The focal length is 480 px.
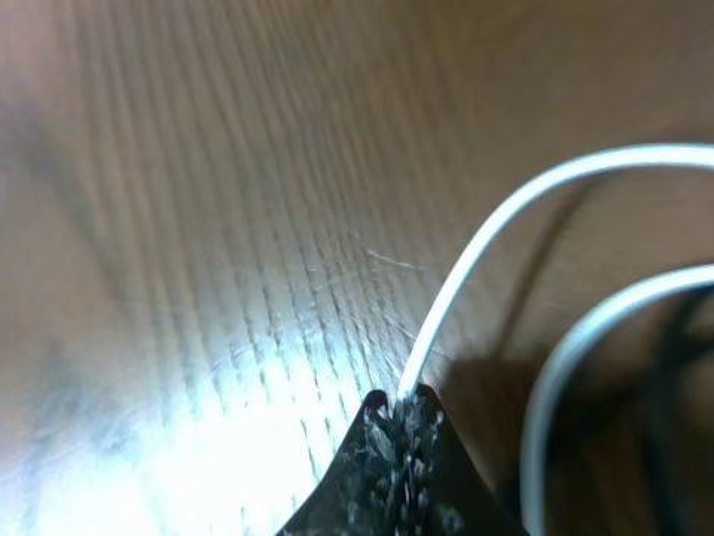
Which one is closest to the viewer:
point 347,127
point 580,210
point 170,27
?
point 580,210

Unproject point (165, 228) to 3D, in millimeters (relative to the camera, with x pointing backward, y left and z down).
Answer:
(-137, 53, -11)

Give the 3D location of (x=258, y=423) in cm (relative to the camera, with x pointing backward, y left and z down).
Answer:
(-12.2, 2.4, 3.9)

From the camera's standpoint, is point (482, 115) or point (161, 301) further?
point (161, 301)

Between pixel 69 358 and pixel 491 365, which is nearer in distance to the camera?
pixel 491 365

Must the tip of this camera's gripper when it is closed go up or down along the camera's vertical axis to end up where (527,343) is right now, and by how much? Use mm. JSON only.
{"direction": "up", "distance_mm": 19}

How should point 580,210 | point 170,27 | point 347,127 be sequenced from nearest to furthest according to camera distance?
point 580,210 → point 347,127 → point 170,27

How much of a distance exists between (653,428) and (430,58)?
91 millimetres

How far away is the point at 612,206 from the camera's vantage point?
0.09m

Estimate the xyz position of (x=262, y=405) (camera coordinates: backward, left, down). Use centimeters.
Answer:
(-12.2, 2.3, 3.4)

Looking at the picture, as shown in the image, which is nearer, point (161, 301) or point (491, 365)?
point (491, 365)

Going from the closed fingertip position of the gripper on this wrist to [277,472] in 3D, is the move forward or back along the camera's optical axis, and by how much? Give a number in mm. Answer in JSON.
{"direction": "forward", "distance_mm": 25}

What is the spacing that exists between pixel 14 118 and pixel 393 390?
153 mm

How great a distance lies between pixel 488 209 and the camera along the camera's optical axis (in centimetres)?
10.2

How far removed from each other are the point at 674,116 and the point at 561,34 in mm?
29

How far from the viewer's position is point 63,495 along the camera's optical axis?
0.15 metres

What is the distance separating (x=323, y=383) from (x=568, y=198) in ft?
0.23

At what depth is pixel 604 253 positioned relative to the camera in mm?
92

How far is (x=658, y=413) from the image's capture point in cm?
8.8

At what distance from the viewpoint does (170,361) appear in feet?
0.44

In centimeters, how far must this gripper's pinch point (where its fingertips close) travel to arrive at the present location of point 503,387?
2.7

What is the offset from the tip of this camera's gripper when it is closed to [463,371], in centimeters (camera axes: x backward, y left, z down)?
(-0.8, -1.7, -1.2)

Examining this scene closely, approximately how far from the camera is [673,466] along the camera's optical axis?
87mm

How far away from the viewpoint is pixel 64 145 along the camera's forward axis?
0.15 meters

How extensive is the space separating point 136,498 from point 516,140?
5.35 inches

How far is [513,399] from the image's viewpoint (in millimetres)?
99
